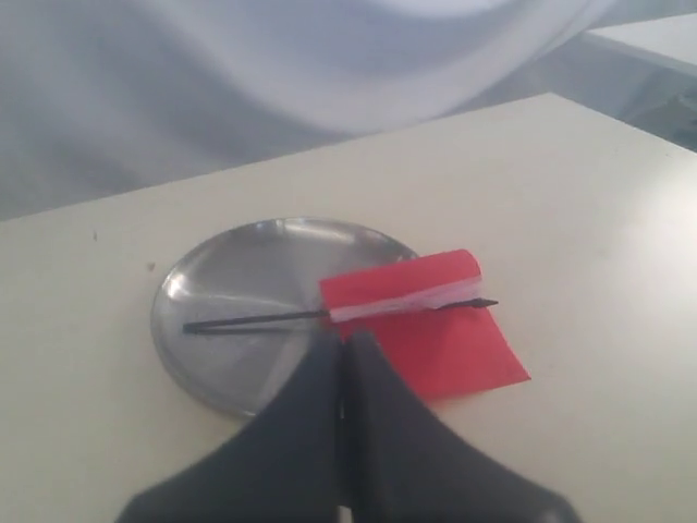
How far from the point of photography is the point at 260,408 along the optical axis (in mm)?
406

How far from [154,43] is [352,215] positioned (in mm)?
587

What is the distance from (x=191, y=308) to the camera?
0.490m

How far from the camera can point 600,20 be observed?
189.1cm

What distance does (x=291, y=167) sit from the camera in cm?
75.9

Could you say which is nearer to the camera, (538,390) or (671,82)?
(538,390)

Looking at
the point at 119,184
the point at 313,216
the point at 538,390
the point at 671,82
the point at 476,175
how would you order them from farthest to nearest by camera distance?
the point at 671,82
the point at 119,184
the point at 476,175
the point at 313,216
the point at 538,390

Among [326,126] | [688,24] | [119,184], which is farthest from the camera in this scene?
[688,24]

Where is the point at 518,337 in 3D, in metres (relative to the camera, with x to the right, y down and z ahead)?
(0.160, 0.093, 0.499)

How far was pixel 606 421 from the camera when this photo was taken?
0.426 m

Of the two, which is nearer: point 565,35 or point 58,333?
point 58,333

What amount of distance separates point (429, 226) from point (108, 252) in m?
0.362

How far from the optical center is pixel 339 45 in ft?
4.039

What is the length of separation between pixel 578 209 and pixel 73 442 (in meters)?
0.626

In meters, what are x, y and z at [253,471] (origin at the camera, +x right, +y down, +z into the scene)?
(-0.011, 0.027, 0.062)

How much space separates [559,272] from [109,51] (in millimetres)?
830

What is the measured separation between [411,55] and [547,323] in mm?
1044

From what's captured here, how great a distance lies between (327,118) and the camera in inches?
52.35

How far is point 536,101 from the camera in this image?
1.082 metres

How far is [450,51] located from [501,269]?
3.517ft

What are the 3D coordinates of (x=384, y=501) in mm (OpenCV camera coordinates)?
(4, 27, 55)

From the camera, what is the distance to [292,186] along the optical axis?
27.97 inches
